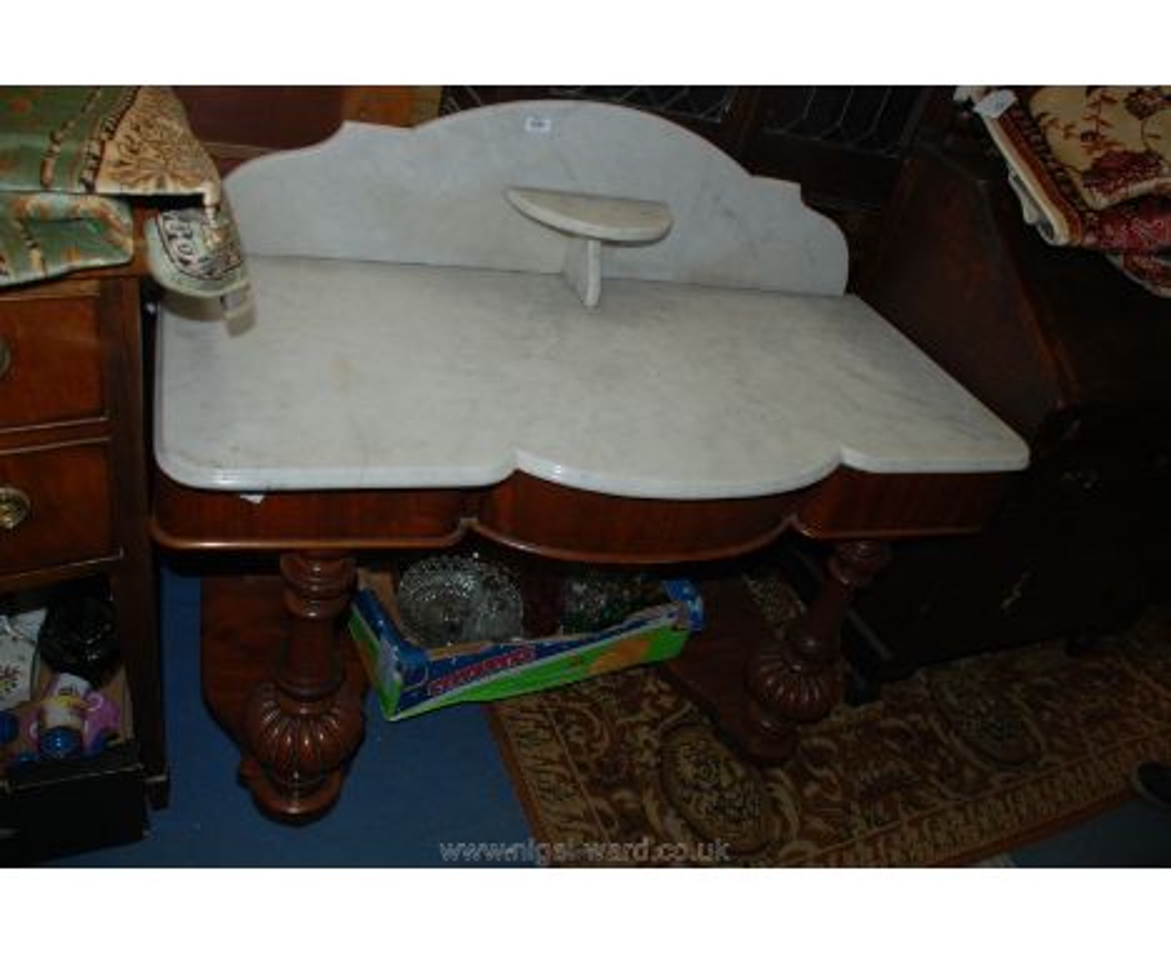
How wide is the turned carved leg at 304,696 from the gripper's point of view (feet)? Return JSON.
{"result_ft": 0.5}
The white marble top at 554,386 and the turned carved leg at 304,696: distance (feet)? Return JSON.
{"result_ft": 1.9}
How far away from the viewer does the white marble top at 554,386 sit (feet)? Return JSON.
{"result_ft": 5.5}
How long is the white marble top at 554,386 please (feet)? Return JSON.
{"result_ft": 3.9}
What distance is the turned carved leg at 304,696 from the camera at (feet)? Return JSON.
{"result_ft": 5.8}
